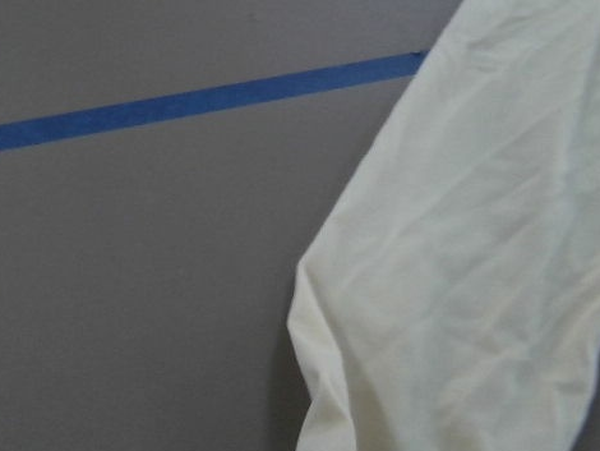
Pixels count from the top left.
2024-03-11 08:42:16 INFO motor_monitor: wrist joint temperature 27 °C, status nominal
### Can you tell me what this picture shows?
A wrinkled off-white cloth lies over a plain grey surface that has a strip of blue tape on it.

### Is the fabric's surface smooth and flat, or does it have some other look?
Creased and wrinkled

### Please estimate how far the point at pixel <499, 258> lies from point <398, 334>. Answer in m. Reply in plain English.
A string stretched from the point at pixel <499, 258> to point <398, 334> would measure 0.047 metres.

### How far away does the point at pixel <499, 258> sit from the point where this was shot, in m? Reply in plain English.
From the viewpoint of this photo, the point at pixel <499, 258> is 0.209 metres away.

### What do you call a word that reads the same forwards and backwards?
A palindrome

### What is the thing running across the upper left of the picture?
It looks like a strip of blue tape.

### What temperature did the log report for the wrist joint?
27 °C

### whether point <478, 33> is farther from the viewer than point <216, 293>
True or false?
True

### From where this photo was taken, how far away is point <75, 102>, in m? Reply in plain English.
Point <75, 102> appears at a camera distance of 0.211 metres.

